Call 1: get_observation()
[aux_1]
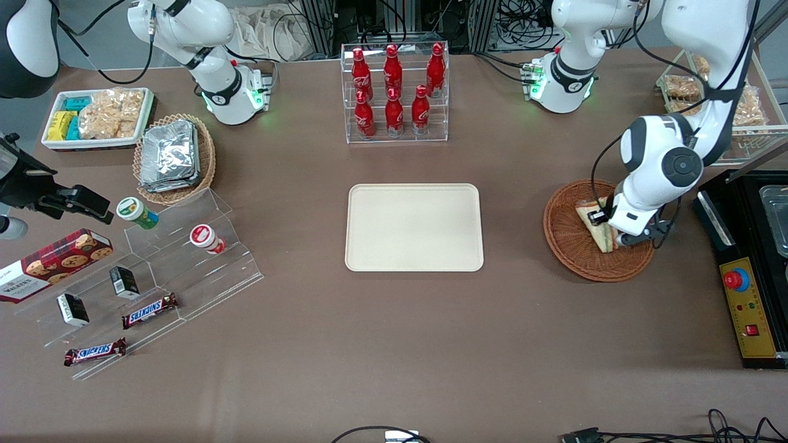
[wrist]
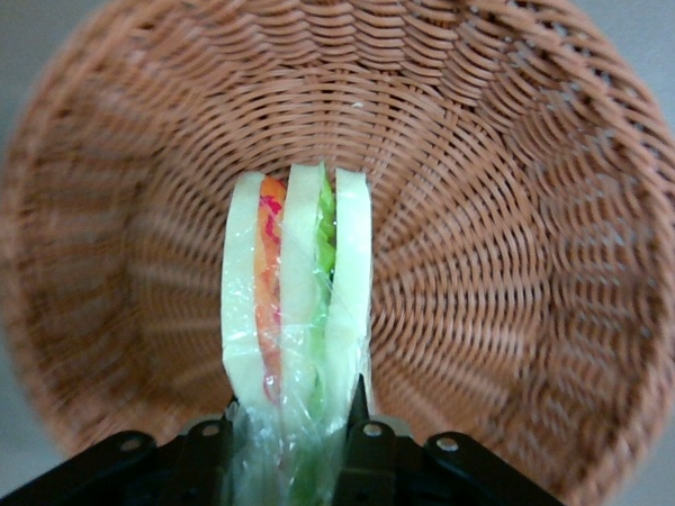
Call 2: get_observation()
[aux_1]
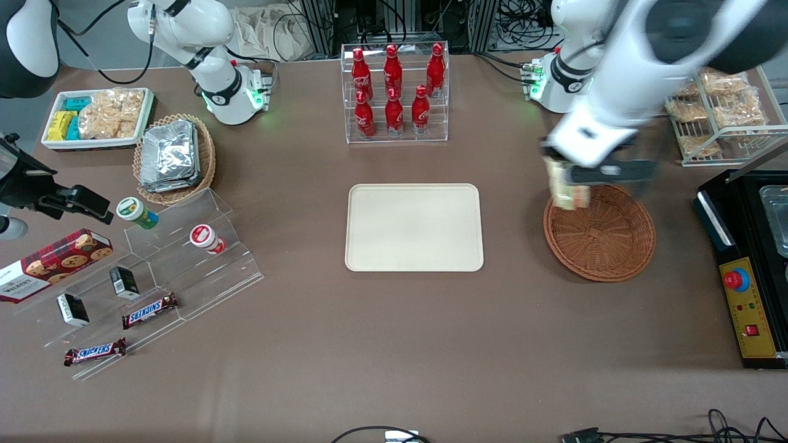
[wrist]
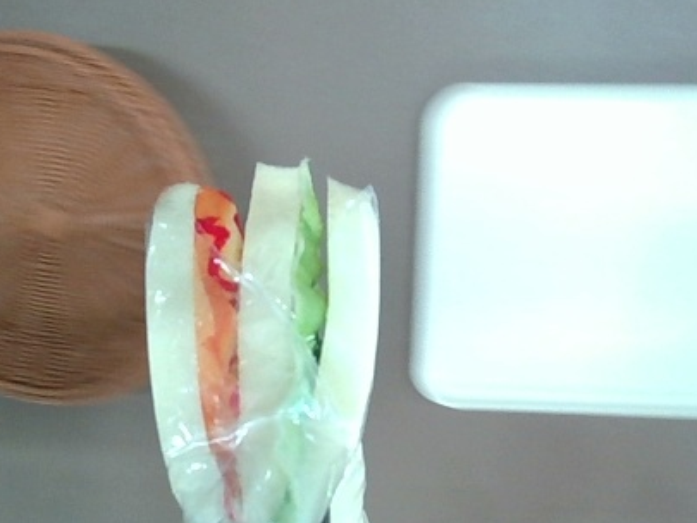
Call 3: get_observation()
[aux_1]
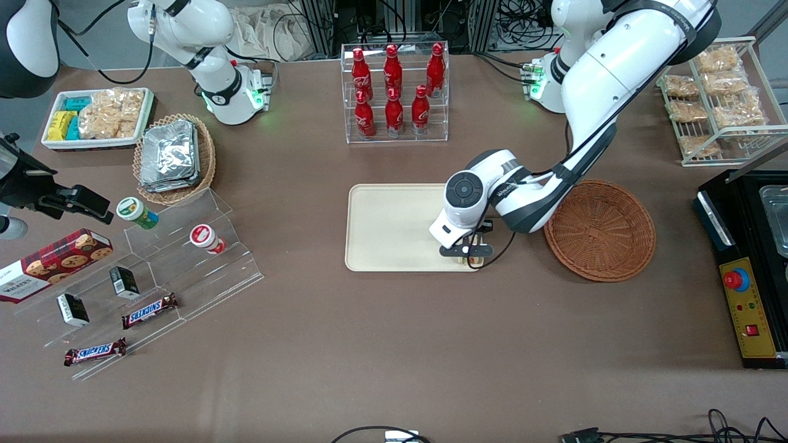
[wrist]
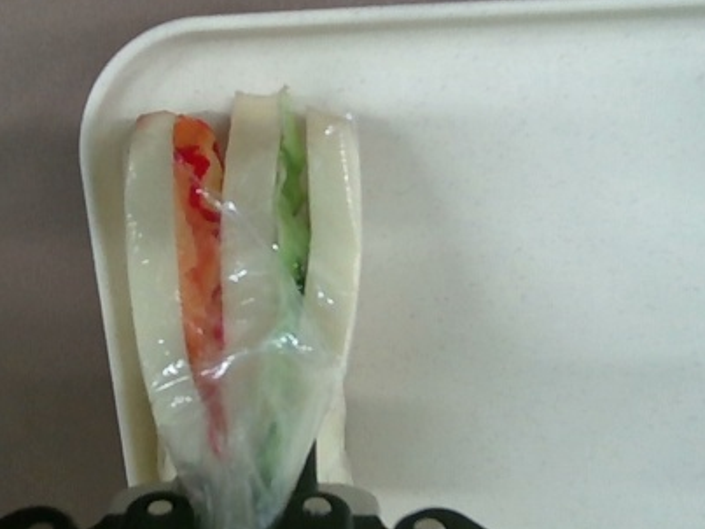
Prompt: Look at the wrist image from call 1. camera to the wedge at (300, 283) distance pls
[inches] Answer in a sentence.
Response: Relative to the camera, the wedge at (300, 283) sits at a depth of 5.6 inches.

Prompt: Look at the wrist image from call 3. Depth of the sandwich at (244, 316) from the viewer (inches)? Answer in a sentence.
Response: Along the camera's viewing axis, the sandwich at (244, 316) is 5.3 inches out.

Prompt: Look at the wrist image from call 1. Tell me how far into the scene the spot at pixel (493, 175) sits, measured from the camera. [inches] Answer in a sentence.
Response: Relative to the camera, the spot at pixel (493, 175) sits at a depth of 7.8 inches.

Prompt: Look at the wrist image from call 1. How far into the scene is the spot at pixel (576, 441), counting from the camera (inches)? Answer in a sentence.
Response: The spot at pixel (576, 441) sits 7.7 inches from the camera.

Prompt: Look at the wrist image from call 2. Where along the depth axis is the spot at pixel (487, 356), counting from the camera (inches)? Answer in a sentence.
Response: The scene depth at the spot at pixel (487, 356) is 22.3 inches.

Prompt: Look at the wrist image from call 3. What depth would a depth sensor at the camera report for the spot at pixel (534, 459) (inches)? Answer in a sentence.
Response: The range from the camera to the spot at pixel (534, 459) is 7.7 inches.

